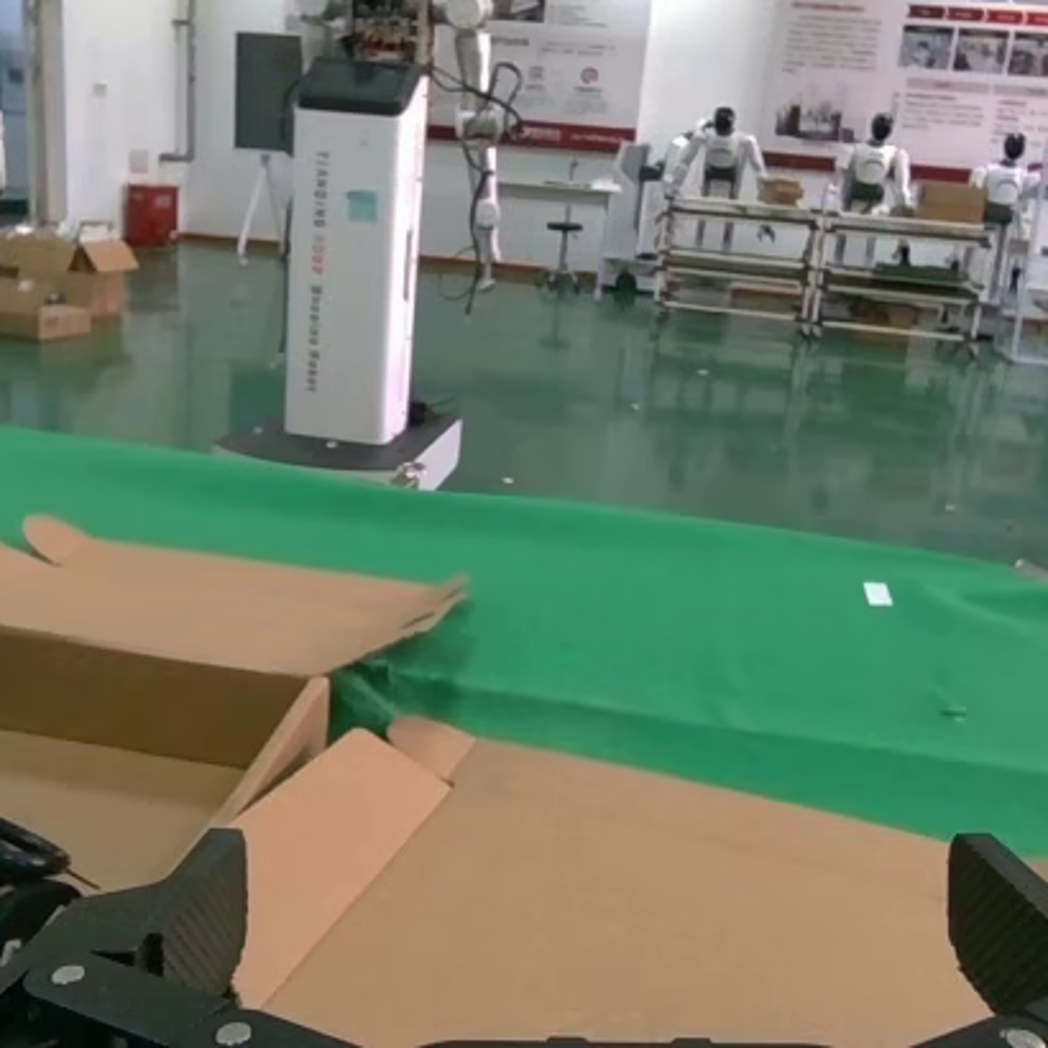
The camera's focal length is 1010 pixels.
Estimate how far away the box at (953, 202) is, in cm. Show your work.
True size: about 36.5 cm
Opposite edges: (919, 198), (985, 207)
Apparent size = sqrt((985 - 919)^2 + (207 - 198)^2) = 67 px
Depth = focal length * true size / apparent size = 1010 * 36.5 / 67 = 550.2 cm
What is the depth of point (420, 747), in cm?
46.8
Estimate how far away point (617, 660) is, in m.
0.583
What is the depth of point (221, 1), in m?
6.742
